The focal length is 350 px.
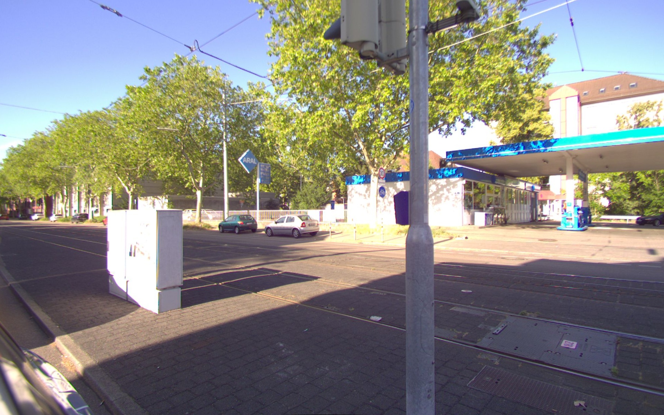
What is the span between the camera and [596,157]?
871 inches

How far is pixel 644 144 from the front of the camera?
17805mm

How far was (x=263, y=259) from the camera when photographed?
10.1m

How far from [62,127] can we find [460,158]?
185 ft

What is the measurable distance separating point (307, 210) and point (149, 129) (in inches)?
607

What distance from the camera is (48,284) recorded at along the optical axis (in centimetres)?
681

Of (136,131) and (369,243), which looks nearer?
(369,243)

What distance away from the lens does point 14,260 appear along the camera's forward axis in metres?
10.6

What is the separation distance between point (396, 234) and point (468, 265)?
11.2 meters

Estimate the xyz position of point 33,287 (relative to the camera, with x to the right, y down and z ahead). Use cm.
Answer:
(-553, 150, 651)

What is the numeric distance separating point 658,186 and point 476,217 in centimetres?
2806

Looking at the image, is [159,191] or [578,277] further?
[159,191]

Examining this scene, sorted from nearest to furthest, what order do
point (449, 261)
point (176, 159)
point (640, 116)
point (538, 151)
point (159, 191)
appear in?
1. point (449, 261)
2. point (538, 151)
3. point (176, 159)
4. point (640, 116)
5. point (159, 191)

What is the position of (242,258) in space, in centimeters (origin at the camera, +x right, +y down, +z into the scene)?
(-252, 151, 1034)

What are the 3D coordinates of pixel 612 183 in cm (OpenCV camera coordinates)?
(3208, -245, 3868)

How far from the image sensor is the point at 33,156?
61419mm

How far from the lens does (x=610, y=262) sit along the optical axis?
974 cm

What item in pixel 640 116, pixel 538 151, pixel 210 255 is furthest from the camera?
pixel 640 116

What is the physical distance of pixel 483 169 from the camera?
28.2 metres

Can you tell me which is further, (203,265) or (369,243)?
(369,243)

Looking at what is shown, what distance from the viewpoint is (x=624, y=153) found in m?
20.8

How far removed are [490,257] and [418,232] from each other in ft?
26.8

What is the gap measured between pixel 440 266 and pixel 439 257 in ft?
7.57
